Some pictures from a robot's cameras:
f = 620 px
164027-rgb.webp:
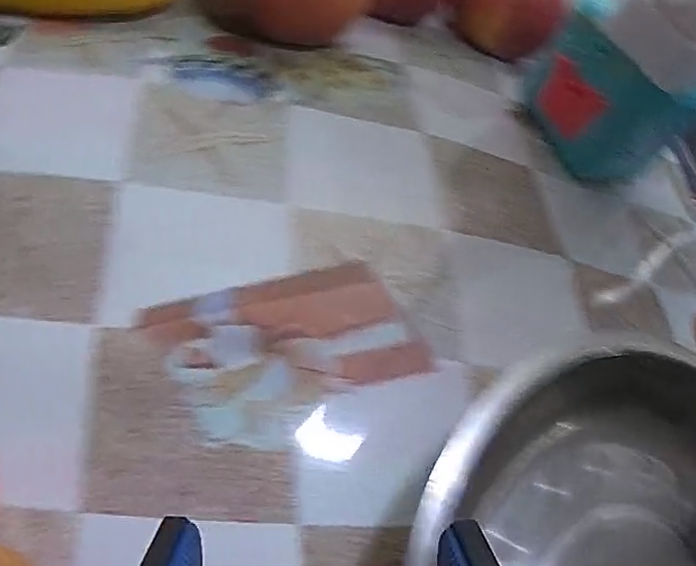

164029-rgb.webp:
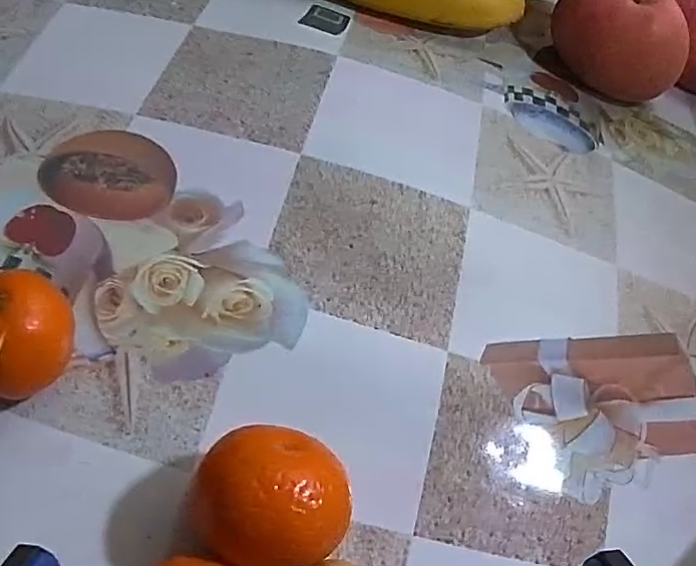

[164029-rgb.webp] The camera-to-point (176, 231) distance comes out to 20.3cm.
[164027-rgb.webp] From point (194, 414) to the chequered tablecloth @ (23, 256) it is 8.3cm.
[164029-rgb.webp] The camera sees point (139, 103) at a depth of 22.8cm.
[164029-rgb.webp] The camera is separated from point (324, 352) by 19.0cm.
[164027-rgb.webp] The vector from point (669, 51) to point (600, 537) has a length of 21.2cm.
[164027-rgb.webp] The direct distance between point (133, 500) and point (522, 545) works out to 13.2cm.
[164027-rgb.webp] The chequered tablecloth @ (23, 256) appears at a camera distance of 19.2cm.
